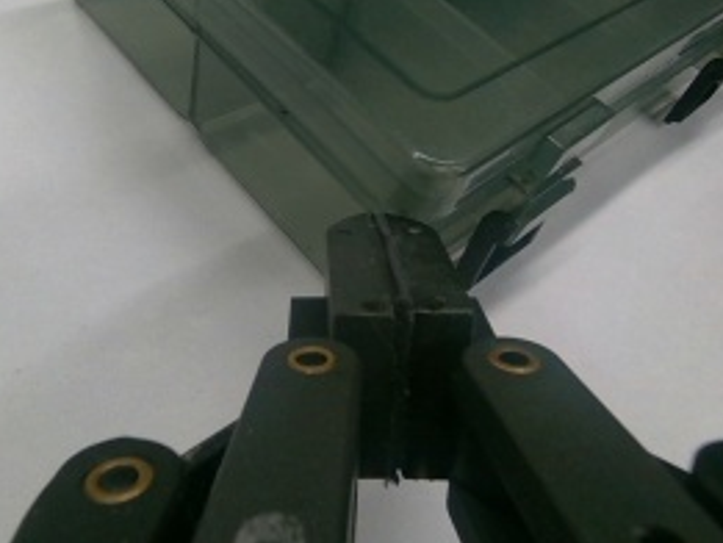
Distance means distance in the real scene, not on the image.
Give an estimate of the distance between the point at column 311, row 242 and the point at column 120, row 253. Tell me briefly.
My estimate is 42 mm.

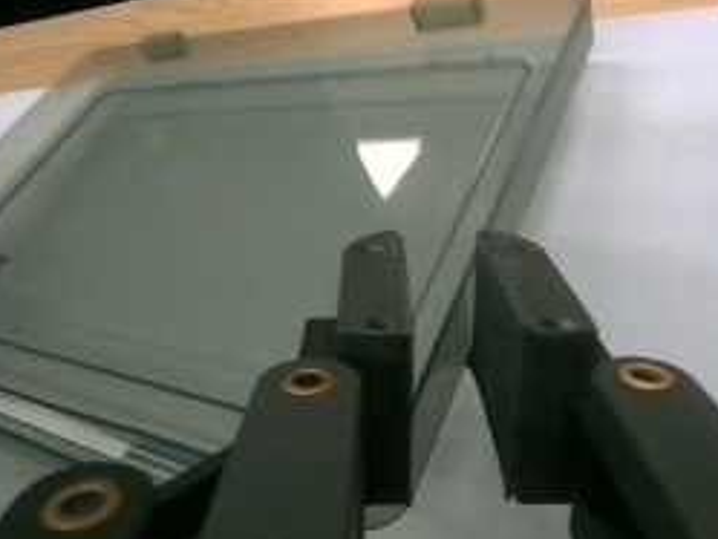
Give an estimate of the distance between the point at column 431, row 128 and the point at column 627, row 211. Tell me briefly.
My estimate is 63 mm.

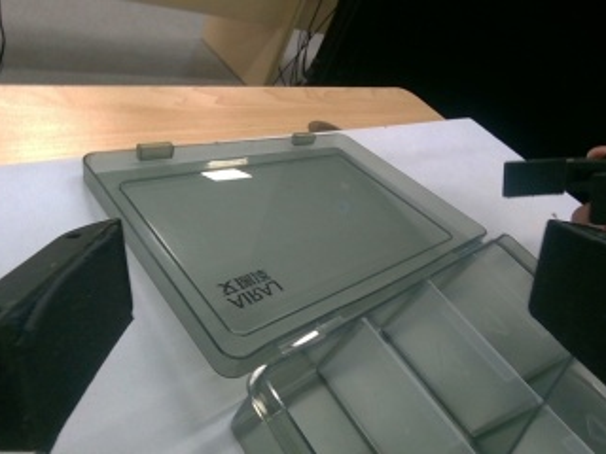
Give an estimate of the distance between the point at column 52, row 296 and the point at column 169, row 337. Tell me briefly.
My estimate is 108 mm.

